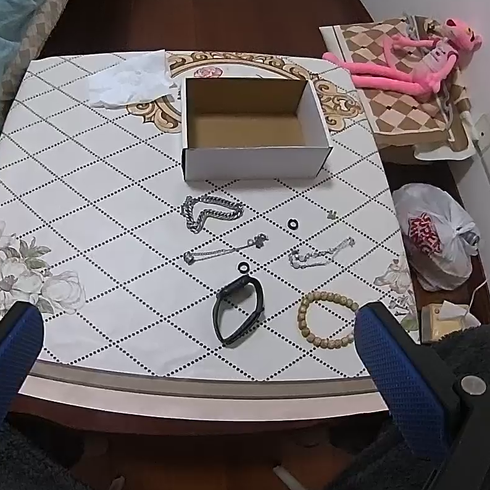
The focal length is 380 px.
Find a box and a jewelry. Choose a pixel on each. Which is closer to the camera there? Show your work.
Box: pixel (243, 127), depth ≈ 53.7 cm
Jewelry: pixel (236, 207), depth ≈ 47.4 cm
Comparison: 47.4 < 53.7
Closer: jewelry
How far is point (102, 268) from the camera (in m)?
0.430
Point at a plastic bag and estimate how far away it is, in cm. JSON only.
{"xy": [439, 230], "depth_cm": 75.5}
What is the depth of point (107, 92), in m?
0.561
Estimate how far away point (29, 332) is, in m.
0.099
